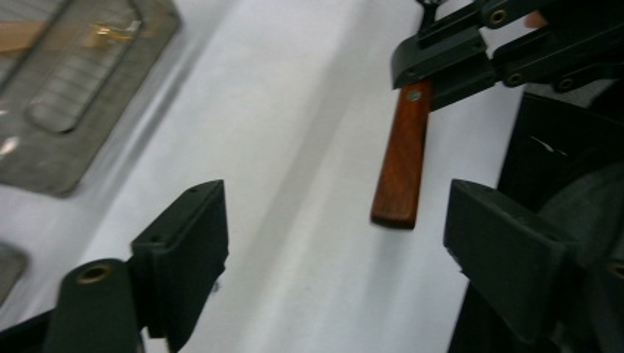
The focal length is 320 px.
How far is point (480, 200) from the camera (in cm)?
8.3
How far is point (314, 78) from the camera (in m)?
0.226
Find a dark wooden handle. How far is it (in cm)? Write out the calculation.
Pixel: (395, 202)
Endpoints: (386, 150), (422, 155)
Size in pixels = √((422 − 386)² + (155 − 150)²) = 36 px
Physical size ≈ 1.4 cm
Depth = focal length × physical size / size in pixels = 320 × 1.4 / 36 = 12.4 cm
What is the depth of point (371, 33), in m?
0.238
